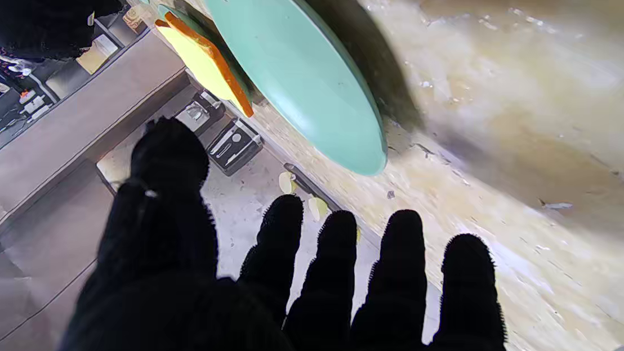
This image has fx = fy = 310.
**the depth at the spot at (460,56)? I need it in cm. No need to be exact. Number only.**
12

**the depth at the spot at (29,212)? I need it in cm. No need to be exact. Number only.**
68

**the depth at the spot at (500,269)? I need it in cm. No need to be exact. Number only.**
24

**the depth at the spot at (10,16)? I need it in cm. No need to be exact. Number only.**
22

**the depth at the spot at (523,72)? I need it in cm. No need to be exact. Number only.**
10

